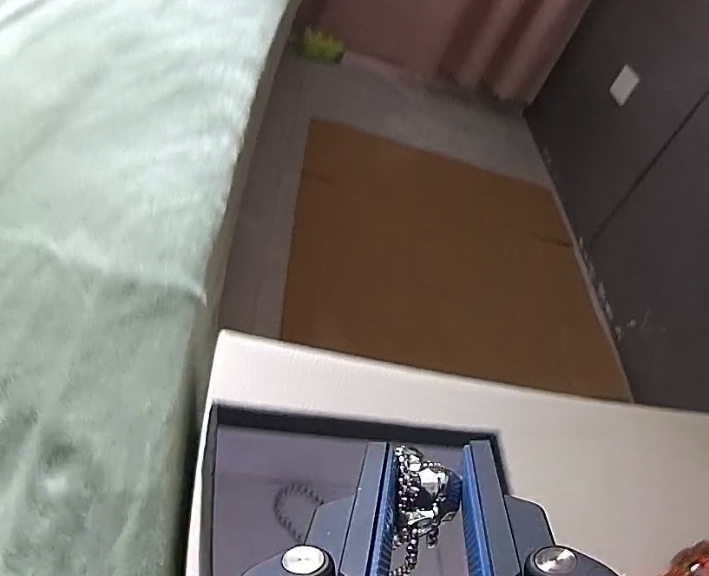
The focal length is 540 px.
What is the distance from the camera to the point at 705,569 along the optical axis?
0.659ft

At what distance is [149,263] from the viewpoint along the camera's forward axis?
26.4 cm

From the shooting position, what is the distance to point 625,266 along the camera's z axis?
3.474ft

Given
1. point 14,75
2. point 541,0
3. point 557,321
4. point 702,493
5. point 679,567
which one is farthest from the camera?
point 541,0

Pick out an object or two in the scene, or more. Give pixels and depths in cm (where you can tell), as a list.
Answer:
- silver beaded necklace [422,488]
- open black box [248,436]: 17.4 cm

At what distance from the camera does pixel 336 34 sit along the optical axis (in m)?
1.46

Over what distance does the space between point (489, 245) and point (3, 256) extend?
1.01 meters

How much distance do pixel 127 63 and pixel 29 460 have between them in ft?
1.08

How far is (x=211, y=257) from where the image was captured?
301 millimetres

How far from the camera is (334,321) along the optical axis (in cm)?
86.2

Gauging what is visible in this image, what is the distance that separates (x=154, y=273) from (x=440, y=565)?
0.19m

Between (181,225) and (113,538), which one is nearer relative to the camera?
(113,538)

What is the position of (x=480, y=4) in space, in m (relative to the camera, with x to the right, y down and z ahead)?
(0.331, -0.808, 1.336)

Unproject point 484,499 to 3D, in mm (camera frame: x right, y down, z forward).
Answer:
(22, 36, 85)

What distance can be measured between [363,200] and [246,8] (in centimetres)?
59.2

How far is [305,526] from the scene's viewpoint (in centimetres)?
19.6

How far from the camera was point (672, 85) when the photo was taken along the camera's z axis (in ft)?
3.23

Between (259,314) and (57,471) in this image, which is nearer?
(57,471)
